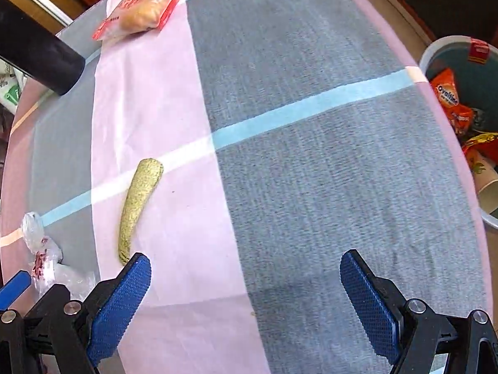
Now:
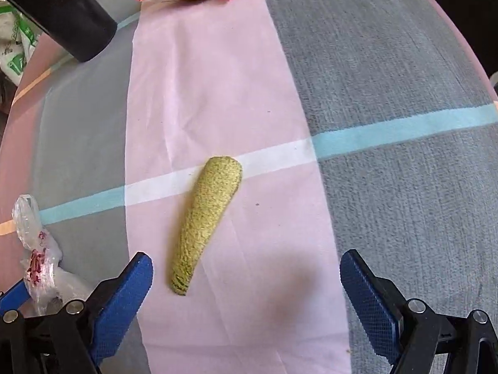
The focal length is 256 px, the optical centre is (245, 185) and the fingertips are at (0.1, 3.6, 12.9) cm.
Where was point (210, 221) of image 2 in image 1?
[136, 206]
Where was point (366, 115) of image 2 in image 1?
[258, 107]
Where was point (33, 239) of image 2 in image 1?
[37, 244]
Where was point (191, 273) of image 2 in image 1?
[128, 247]
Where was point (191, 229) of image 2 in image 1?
[126, 214]
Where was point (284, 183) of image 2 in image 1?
[191, 173]
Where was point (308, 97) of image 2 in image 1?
[211, 102]
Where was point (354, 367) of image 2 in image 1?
[261, 331]
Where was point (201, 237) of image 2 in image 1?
[131, 218]
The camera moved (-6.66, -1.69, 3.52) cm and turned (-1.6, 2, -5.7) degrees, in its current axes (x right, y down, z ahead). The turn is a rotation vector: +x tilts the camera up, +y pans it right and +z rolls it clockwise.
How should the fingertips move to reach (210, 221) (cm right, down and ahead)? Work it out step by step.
Match in image 1: (136, 206)
Lens distortion: too large to triangulate
Estimated depth ≈ 13.7 cm
Right of the camera = (x - centre x) · depth / focal length = (210 - 245) · 13.7 / 256 = -1.9 cm
Down from the camera = (y - centre y) · depth / focal length = (221 - 185) · 13.7 / 256 = 1.9 cm
From the fingertips = (right, down, depth) - fingertips = (-1.9, 1.9, 13.7) - (0.1, 3.6, 12.9) = (-2.0, -1.7, 0.8) cm
Between the fingers? maybe
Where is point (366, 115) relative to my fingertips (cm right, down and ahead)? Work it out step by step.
Match in image 1: (258, 107)
Lens distortion: too large to triangulate
Estimated depth ≈ 14.3 cm
Right of the camera ≈ 7.5 cm
Down from the camera ≈ -4.4 cm
From the fingertips = (right, down, depth) - fingertips = (7.5, -4.4, 14.3) - (0.1, 3.6, 12.9) = (7.4, -8.0, 1.4) cm
Between the fingers? no
